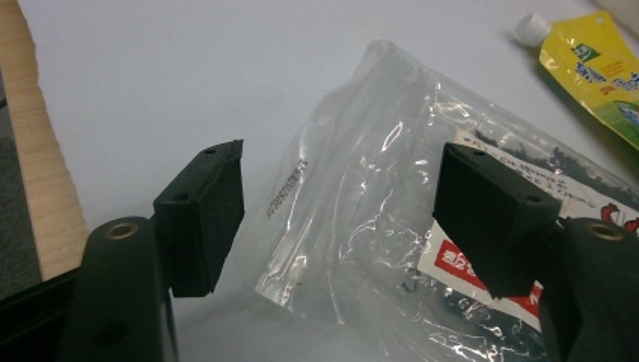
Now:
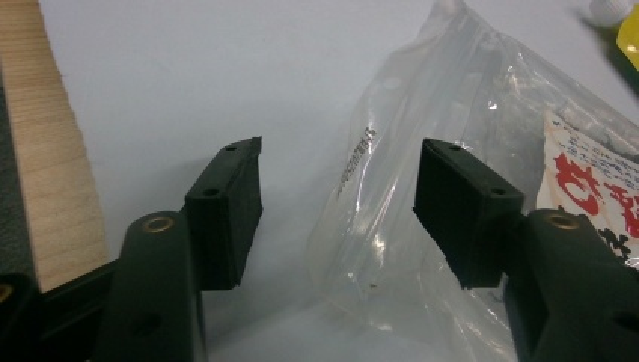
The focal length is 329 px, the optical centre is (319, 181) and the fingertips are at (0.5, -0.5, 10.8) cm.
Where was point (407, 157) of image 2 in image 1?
[329, 182]
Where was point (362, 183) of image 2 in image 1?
[294, 204]
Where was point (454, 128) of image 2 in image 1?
[373, 153]
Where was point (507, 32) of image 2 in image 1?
[431, 64]
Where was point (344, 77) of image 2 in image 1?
[282, 121]
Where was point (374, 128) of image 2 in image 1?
[307, 159]
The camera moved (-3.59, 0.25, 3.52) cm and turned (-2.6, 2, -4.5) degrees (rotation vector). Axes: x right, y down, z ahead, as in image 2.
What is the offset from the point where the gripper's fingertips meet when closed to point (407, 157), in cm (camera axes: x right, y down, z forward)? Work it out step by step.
Same point in image 1: (329, 182)
Lens distortion: small
With the camera's turn undone = (329, 182) rotated by (2.6, -2, 4.5) degrees = (318, 167)
Parallax in x = 318 − 407 = -89 px
Pixels from centre = 318 − 319 = -1 px
Depth = (focal length × move right − pixels from centre × move ahead) / parallax = (329 × (-3.59) − (-1) × 3.52) / (-89) = (-1181.11 − (-3.52)) / (-89) = -1177.59 / (-89) = 13.2 cm
Right of the camera = (x − centre x) × depth / focal length = (407 − 319) × 13.2 / 329 = 3.5 cm
Down from the camera = (y − centre y) × depth / focal length = (157 − 181) × 13.2 / 329 = -1.0 cm
Offset = (right, down, depth) − fingertips = (3.5, -1.0, 13.2) − (0.5, -0.5, 10.8) = (3.0, -0.5, 2.4) cm
Between the fingers? no
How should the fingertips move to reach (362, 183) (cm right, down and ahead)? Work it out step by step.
Same point in image 1: (294, 204)
Lens distortion: small
With the camera's turn undone = (294, 204) rotated by (2.6, -2, 4.5) degrees = (281, 187)
Parallax in x = 281 − 362 = -81 px
Pixels from centre = 281 − 319 = -38 px
Depth = (focal length × move right − pixels from centre × move ahead) / parallax = (329 × (-3.59) − (-38) × 3.52) / (-81) = (-1181.11 − (-133.76)) / (-81) = -1047.35 / (-81) = 12.9 cm
Right of the camera = (x − centre x) × depth / focal length = (362 − 319) × 12.9 / 329 = 1.7 cm
Down from the camera = (y − centre y) × depth / focal length = (183 − 181) × 12.9 / 329 = 0.1 cm
Offset = (right, down, depth) − fingertips = (1.7, 0.1, 12.9) − (0.5, -0.5, 10.8) = (1.2, 0.6, 2.1) cm
Between the fingers? no
